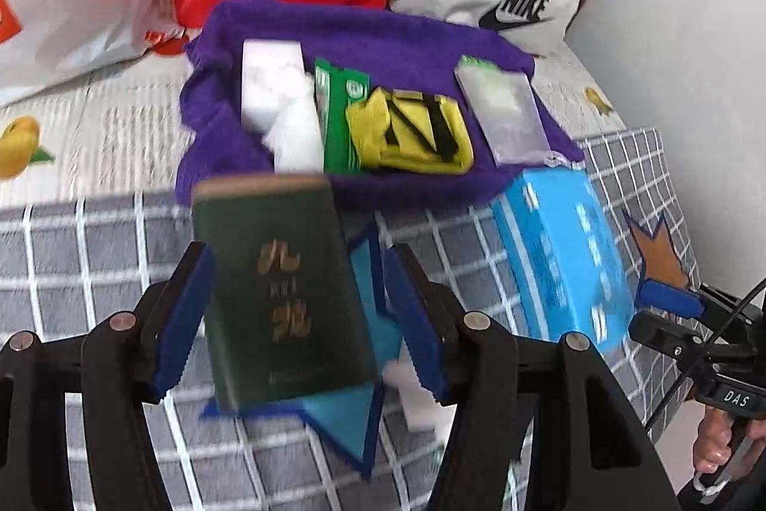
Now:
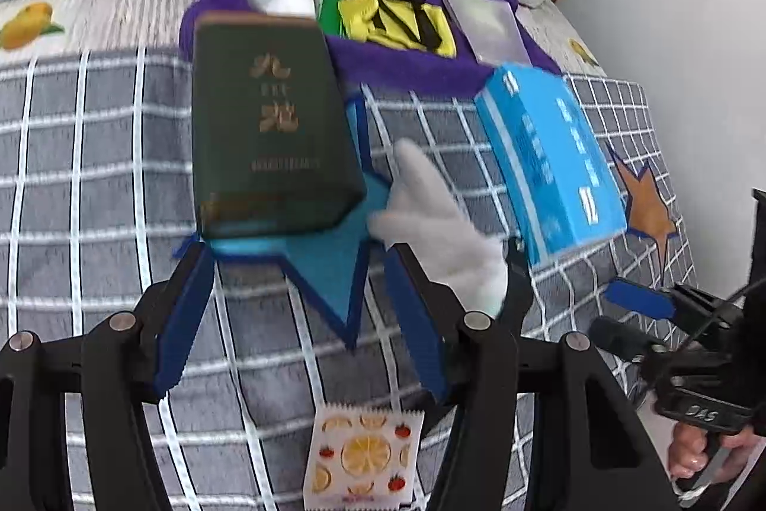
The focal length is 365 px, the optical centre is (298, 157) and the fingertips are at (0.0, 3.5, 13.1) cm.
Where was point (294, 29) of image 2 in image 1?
[301, 192]
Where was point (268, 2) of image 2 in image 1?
[268, 128]
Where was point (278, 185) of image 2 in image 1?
[295, 390]
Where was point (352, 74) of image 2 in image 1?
[363, 205]
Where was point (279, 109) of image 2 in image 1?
[291, 310]
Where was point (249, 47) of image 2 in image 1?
[254, 226]
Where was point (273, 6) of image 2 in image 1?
[275, 134]
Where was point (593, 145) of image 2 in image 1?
[610, 248]
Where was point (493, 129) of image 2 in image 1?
[509, 239]
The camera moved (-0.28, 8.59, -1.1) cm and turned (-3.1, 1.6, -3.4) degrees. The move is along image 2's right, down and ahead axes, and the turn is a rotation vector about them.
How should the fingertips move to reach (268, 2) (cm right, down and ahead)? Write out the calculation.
Same point in image 1: (268, 128)
Lens distortion: too large to triangulate
Depth by eye ~ 26.7 cm
Right of the camera ~ -2.4 cm
Down from the camera ~ -12.2 cm
From the fingertips = (right, down, depth) - fingertips = (-2.4, -12.2, 26.7) - (0.0, 3.5, 13.1) = (-2.4, -15.7, 13.6) cm
Would the fingertips close on that exact spot? no
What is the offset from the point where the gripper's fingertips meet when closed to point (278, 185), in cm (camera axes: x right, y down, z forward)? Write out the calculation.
Same point in image 1: (295, 390)
Lens distortion: too large to triangulate
Depth by eye ~ 15.6 cm
Right of the camera = (x - centre x) * depth / focal length = (278 - 298) * 15.6 / 365 = -0.9 cm
Down from the camera = (y - centre y) * depth / focal length = (185 - 157) * 15.6 / 365 = 1.2 cm
From the fingertips = (right, down, depth) - fingertips = (-0.9, 1.2, 15.6) - (0.0, 3.5, 13.1) = (-0.9, -2.3, 2.5) cm
Would the fingertips close on that exact spot? no
